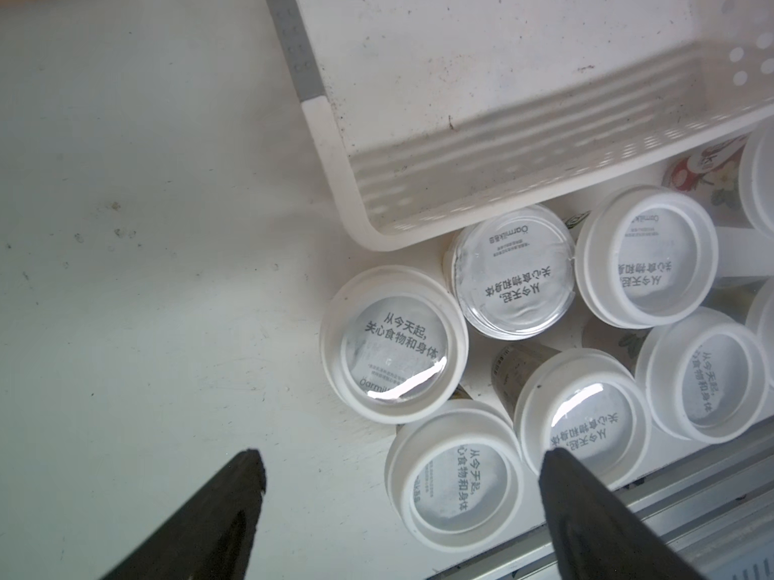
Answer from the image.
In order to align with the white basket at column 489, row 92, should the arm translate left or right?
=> right
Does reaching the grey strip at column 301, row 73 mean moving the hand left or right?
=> left
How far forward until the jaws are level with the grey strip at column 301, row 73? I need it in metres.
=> roughly 0.090 m
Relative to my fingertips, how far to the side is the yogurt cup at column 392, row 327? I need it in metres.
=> left by 0.006 m
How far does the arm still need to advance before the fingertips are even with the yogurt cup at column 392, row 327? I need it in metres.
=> roughly 0.072 m
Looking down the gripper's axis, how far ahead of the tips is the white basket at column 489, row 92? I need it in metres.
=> roughly 0.190 m
